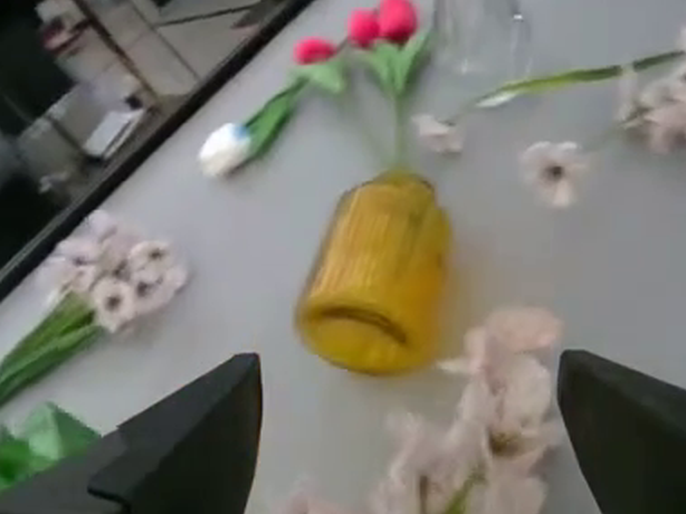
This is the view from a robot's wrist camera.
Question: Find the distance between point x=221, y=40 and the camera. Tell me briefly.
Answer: Around 3743 millimetres.

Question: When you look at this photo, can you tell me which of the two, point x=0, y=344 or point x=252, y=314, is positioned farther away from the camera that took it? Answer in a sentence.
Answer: Point x=0, y=344 is deeper.

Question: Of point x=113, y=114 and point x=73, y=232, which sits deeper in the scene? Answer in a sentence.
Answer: Point x=113, y=114 is more distant.

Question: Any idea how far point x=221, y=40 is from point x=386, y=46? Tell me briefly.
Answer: Roughly 3545 millimetres.

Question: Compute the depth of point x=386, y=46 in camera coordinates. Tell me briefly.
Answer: About 497 millimetres.

